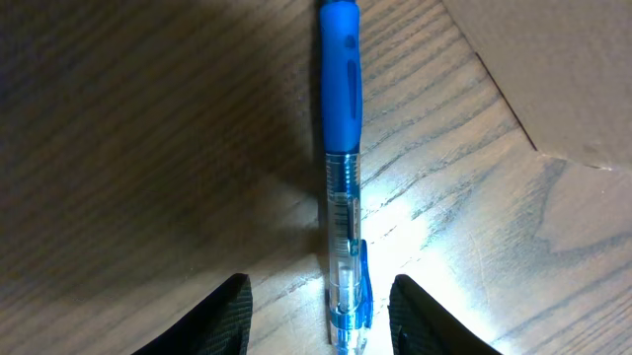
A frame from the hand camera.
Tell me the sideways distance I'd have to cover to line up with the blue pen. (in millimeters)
Right: 11 mm
